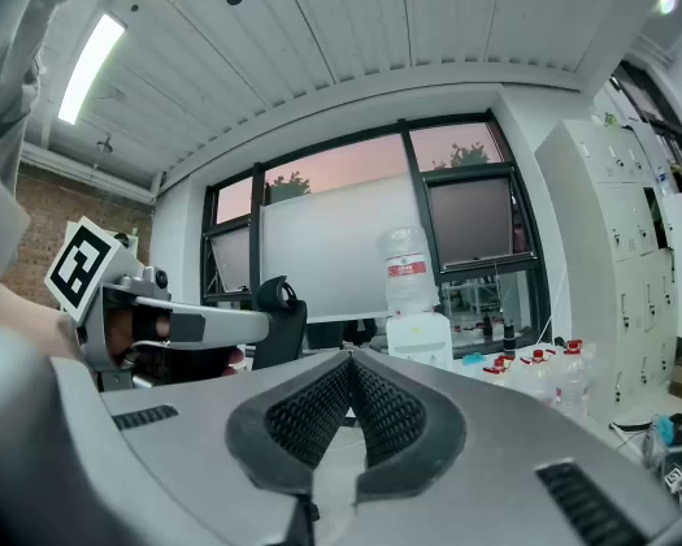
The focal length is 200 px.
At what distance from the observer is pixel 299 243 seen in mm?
1921

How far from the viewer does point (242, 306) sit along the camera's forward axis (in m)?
2.118

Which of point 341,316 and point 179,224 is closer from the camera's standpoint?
point 341,316

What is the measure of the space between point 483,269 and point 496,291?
476 millimetres

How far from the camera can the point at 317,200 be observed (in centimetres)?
189.6

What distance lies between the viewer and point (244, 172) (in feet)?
7.268

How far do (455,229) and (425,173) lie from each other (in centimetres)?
56.0

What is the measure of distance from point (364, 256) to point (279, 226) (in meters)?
0.972

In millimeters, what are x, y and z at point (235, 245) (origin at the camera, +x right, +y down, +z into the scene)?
(-1265, -322, 2207)

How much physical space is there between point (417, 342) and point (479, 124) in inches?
88.25

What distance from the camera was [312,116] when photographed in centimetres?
158.3

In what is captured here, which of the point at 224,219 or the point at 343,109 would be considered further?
the point at 224,219

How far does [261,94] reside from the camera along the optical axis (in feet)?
4.749

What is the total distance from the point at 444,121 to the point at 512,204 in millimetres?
1076

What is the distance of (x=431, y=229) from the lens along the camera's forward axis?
4.873 feet

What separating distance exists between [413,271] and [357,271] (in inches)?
32.59

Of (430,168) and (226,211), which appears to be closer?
(430,168)

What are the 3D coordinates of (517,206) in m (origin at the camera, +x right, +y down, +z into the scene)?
(1.550, -0.574, 1.284)

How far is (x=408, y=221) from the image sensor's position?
5.220ft

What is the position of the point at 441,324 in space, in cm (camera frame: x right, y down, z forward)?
(45.8, 24.3, 83.0)

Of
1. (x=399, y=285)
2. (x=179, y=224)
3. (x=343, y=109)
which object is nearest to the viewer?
(x=399, y=285)

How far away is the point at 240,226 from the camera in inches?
83.88

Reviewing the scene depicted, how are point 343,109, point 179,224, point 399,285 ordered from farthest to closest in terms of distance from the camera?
point 179,224 > point 343,109 > point 399,285
